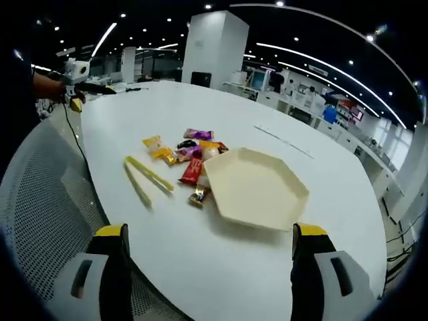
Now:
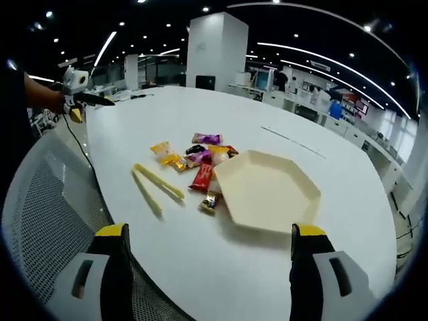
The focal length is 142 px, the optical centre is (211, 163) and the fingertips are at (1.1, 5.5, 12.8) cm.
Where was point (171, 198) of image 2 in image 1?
[161, 190]
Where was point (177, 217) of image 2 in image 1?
[166, 209]
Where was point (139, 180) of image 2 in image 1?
[130, 172]
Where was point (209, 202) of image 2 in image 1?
[198, 195]
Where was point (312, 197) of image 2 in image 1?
[300, 196]
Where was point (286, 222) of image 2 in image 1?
[274, 218]
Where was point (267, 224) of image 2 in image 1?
[254, 219]
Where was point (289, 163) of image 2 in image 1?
[278, 162]
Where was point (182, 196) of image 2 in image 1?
[171, 189]
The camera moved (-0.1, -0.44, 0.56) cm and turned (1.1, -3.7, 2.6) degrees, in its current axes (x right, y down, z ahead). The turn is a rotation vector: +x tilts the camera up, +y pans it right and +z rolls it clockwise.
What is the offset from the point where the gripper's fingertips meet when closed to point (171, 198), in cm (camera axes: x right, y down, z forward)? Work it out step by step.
In image 1: (161, 190)
Lens distortion: small
Corrected for the turn = (161, 190) rotated by (-1.1, 3.7, -2.6) degrees = (172, 194)
Disparity in y = 194 - 198 = -4 px, too small to triangulate
Estimated depth ≈ 23.3 cm
Right of the camera ≈ -6.9 cm
Down from the camera ≈ 6.0 cm
Offset = (right, down, depth) - fingertips = (-6.9, 6.0, 23.3) - (1.1, 5.5, 12.8) = (-8.0, 0.5, 10.5) cm
Between the fingers? no
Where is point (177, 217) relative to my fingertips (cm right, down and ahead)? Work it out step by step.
In image 1: (166, 209)
Lens distortion: small
Corrected for the turn = (166, 209) rotated by (-1.1, 3.7, -2.6) degrees = (178, 213)
Disparity in y = 213 - 217 = -4 px, too small to triangulate
Estimated depth ≈ 20.4 cm
Right of the camera ≈ -5.2 cm
Down from the camera ≈ 8.3 cm
Offset = (right, down, depth) - fingertips = (-5.2, 8.3, 20.4) - (1.1, 5.5, 12.8) = (-6.3, 2.8, 7.6) cm
Between the fingers? no
